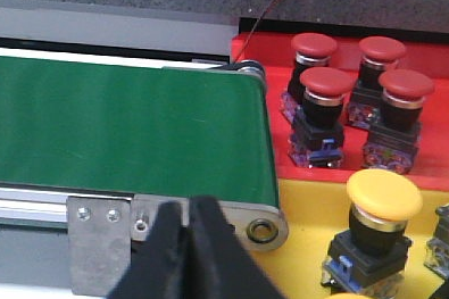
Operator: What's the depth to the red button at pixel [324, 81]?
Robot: 39.7 centimeters
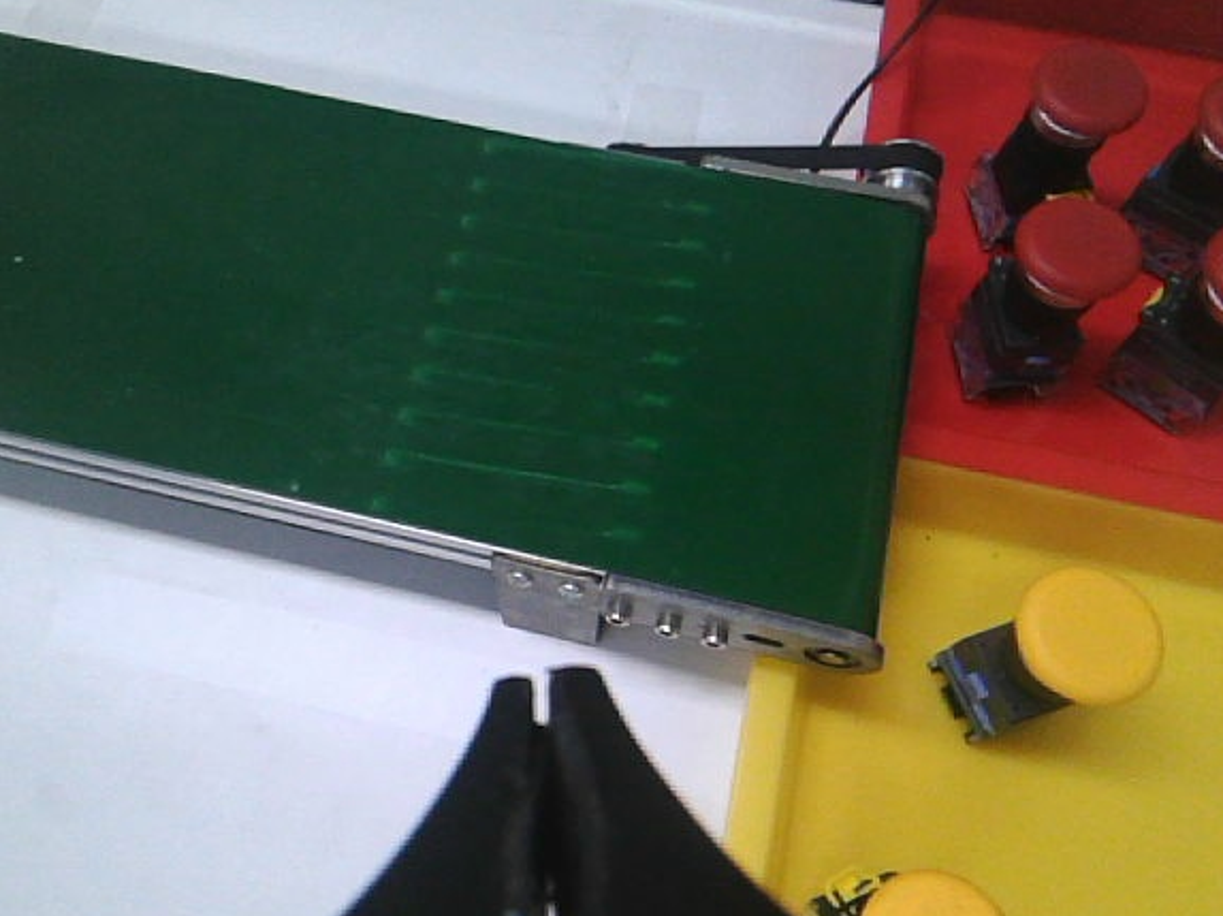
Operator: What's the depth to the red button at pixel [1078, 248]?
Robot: 33.2 centimeters
